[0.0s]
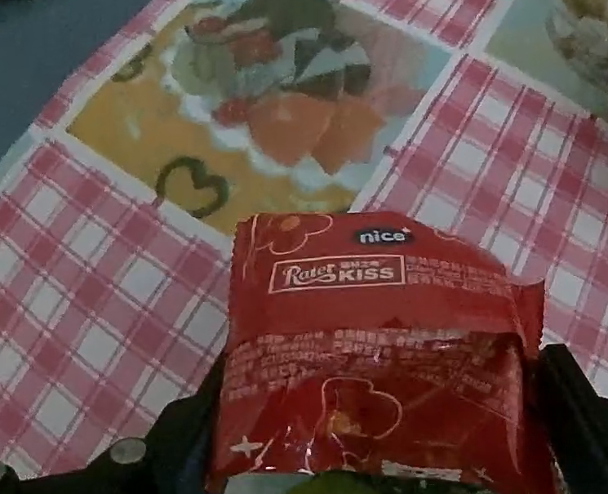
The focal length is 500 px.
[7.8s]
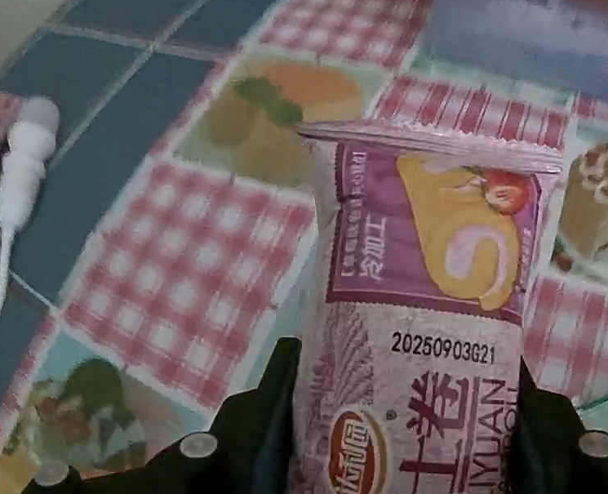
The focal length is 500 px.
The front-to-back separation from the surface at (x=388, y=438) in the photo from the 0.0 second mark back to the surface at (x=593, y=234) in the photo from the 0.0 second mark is 0.078 metres.
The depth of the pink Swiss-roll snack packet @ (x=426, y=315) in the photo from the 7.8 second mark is 0.086 metres.
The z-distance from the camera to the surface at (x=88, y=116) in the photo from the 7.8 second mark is 0.374 metres.
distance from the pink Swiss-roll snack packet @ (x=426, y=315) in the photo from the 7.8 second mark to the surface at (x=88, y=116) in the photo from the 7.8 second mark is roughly 0.369 metres
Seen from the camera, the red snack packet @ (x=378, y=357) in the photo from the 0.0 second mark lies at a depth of 0.085 metres.
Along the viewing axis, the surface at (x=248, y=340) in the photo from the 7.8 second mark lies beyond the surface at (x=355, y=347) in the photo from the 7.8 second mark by 0.165 metres.
